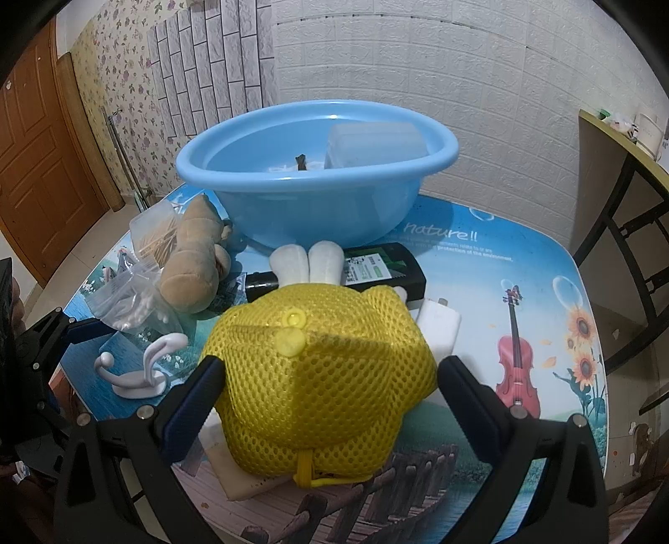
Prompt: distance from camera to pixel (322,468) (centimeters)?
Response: ~8.5 cm.

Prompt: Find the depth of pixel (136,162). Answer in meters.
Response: ~1.100 m.

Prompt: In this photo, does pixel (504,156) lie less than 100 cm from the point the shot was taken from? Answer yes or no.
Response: Yes.

